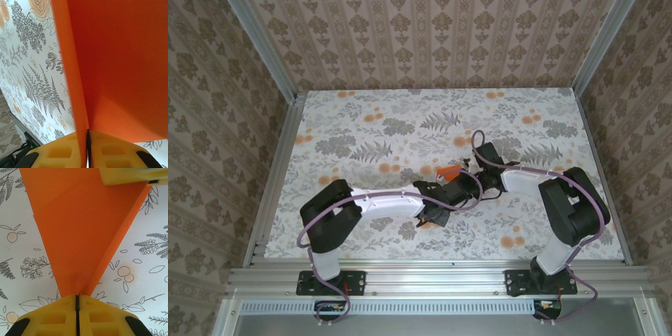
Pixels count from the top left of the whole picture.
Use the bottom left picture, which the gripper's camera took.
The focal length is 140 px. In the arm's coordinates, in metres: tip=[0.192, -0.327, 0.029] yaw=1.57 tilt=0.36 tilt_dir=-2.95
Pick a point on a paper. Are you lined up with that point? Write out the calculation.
Paper: pixel (81, 222)
Where the gripper would land: (78, 296)
Gap right in the image ≈ 0.003 m
Gap up in the image ≈ 0.050 m
Image right, in the arm's axes = (cos(yaw), sin(yaw)) = (cos(1.57), sin(1.57)) = (0.001, 1.000)
Image up, in the arm's axes = (-sin(yaw), cos(yaw)) = (-1.000, 0.001)
Move = gap right · image right + gap up · image up = 0.003 · (0.001, 1.000) + 0.050 · (-1.000, 0.001) = (-0.050, 0.003) m
Target = tip + move = (0.192, -0.327) + (-0.050, 0.003) = (0.142, -0.324) m
Distance to move = √((-0.050)² + 0.003²) = 0.050 m
Lined up (within 0.02 m)? 0.050 ≥ 0.02, so no
